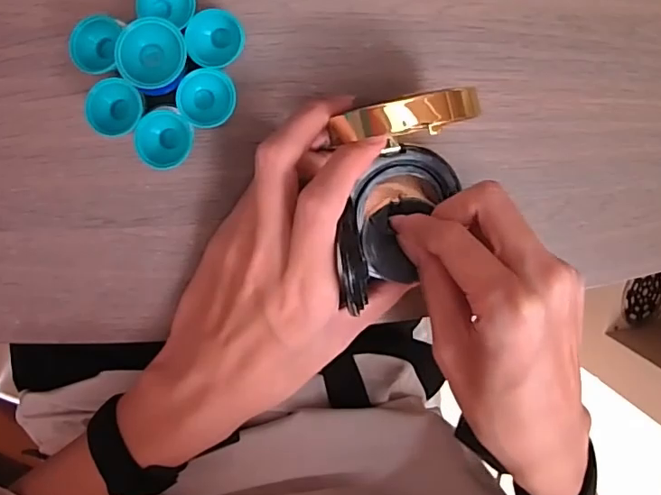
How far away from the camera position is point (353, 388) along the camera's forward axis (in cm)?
41.9

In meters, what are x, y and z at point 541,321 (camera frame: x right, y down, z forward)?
(0.090, 0.034, 0.226)

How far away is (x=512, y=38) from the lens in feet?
0.973

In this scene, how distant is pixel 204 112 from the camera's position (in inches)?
9.42

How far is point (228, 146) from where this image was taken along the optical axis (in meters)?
0.278

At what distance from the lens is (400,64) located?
0.286 metres

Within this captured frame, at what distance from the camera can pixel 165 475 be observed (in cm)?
28.5

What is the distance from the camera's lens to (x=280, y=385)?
0.269 metres

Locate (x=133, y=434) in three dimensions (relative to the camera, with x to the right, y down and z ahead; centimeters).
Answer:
(-10.2, 10.4, 27.3)

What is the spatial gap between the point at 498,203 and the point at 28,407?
13.90 inches

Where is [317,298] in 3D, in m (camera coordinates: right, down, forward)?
(-0.005, 0.022, 0.240)

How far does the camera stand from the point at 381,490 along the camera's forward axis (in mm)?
388

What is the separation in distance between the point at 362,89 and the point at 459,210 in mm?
83

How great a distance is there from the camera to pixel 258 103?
274 millimetres
